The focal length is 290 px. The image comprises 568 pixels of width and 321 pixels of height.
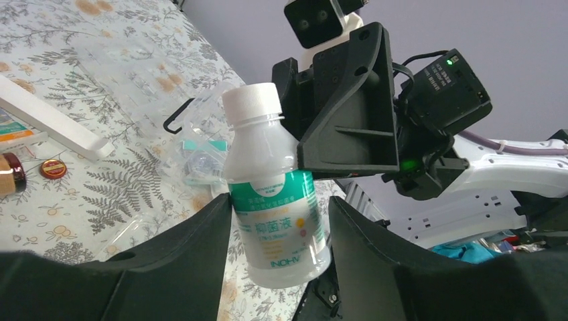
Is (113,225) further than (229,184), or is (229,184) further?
(113,225)

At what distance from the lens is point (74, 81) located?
17.67 inches

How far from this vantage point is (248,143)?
0.136 metres

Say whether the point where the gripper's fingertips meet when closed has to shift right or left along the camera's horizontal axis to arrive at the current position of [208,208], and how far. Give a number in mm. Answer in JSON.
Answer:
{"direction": "left", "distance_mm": 30}

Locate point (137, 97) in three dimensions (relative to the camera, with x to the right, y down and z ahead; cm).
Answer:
(-26.5, -11.8, 51.2)

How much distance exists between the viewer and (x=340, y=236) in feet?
0.406

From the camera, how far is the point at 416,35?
64.4 cm

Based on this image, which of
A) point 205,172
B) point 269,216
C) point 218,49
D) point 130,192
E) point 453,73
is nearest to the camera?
point 269,216

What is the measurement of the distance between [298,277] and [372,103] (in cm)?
12.0

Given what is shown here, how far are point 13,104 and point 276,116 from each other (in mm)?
399

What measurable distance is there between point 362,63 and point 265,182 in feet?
0.341

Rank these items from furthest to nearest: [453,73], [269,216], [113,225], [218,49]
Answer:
[218,49], [113,225], [453,73], [269,216]

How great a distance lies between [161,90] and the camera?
1.834 feet

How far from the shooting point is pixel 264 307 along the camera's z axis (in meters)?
0.450

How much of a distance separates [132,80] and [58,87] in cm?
12.2

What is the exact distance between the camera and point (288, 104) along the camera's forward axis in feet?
0.717

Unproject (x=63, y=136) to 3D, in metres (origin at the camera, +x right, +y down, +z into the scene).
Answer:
(-0.291, -0.036, 0.374)

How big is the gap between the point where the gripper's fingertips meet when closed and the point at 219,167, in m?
0.364

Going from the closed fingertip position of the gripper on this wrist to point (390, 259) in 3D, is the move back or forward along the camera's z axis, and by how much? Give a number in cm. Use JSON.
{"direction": "back", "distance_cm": 7.9}

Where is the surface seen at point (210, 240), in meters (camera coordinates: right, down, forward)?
(-0.029, 0.030, 0.110)

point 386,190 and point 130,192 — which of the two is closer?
point 130,192

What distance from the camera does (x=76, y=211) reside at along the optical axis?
0.353m

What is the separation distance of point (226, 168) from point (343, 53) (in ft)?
0.438

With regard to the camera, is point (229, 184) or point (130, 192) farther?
point (130, 192)

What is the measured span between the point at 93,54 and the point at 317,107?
0.480m

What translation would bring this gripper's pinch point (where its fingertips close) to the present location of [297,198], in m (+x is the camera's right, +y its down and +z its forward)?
(0.008, -0.002, -0.013)

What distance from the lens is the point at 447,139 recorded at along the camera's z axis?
283 mm
